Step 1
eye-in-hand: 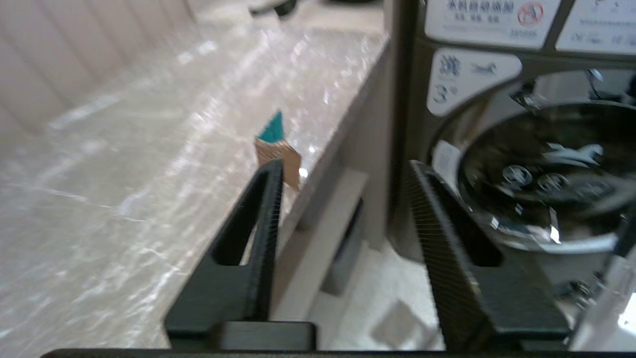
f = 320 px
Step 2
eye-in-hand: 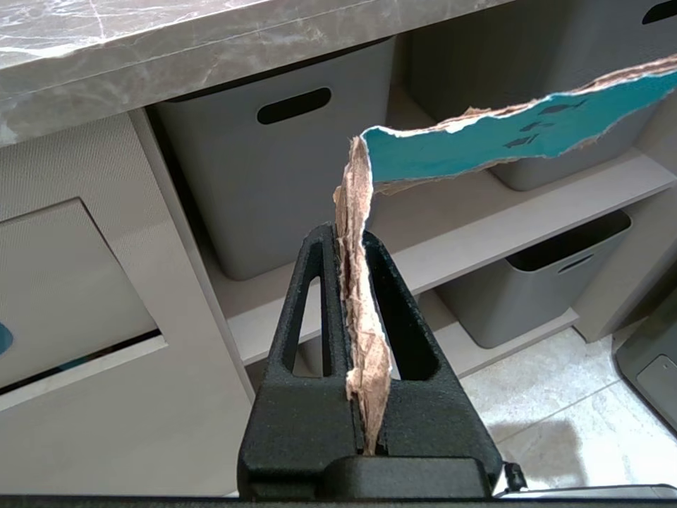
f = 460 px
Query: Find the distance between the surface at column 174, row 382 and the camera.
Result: 516 millimeters
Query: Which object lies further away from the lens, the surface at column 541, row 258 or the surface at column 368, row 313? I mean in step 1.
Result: the surface at column 368, row 313
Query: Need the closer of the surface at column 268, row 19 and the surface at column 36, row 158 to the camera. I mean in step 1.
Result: the surface at column 36, row 158
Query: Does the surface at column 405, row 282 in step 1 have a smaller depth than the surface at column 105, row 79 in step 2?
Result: no
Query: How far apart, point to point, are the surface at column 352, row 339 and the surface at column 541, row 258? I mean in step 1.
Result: 646 millimeters
